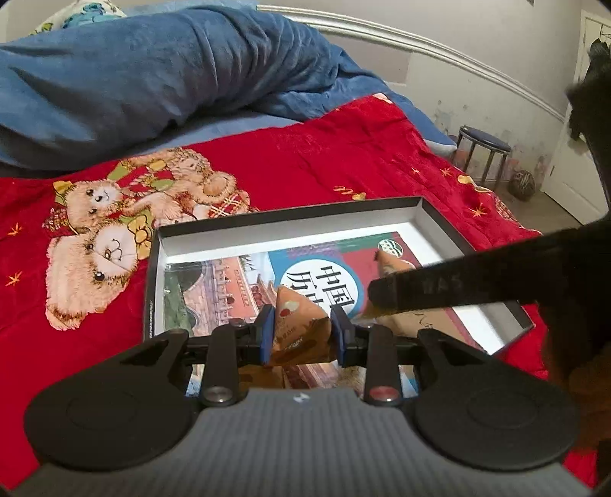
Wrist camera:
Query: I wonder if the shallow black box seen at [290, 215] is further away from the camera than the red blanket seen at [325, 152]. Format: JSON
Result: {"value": false}
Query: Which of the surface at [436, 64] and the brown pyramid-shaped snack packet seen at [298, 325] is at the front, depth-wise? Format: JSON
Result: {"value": "brown pyramid-shaped snack packet seen at [298, 325]"}
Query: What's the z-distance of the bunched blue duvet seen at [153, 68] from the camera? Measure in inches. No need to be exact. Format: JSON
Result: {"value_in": 15}
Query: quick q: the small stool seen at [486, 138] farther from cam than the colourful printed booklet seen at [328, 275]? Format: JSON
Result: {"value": true}
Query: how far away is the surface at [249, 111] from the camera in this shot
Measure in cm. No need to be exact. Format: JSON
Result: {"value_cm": 69}
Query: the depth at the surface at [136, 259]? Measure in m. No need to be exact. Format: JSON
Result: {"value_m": 0.27}
